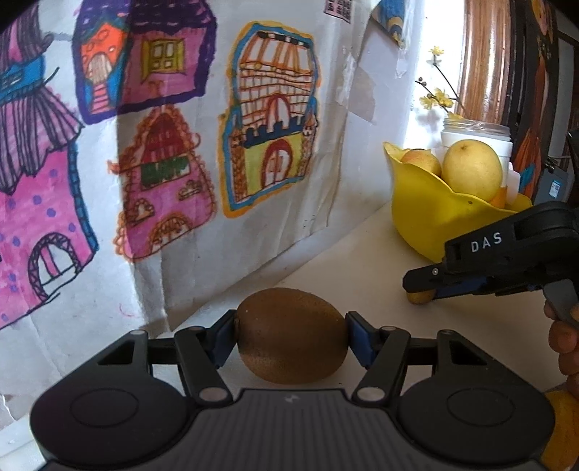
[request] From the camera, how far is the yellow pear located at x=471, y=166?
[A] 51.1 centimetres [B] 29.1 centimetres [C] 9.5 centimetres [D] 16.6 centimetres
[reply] [D]
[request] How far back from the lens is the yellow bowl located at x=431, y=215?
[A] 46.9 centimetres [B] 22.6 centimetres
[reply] [B]
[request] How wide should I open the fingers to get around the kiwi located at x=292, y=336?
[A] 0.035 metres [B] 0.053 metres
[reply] [B]
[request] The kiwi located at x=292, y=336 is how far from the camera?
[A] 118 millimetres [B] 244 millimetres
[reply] [A]
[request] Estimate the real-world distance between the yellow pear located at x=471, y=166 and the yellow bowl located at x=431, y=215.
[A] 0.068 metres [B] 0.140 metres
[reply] [A]
